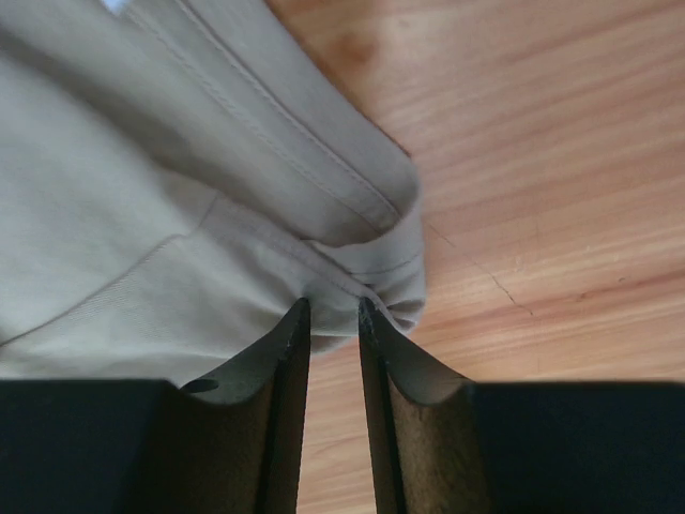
### Compute the depth of point (216, 217) in camera coordinates. Tell me briefly.
It's roughly 13.0 cm from the lens.

### which is deeper point (72, 148) or point (654, 328)
Tell me briefly.
That would be point (654, 328).

### Distance of point (131, 422) relative to point (654, 328)? Tell me briefly.
approx 21.2 cm

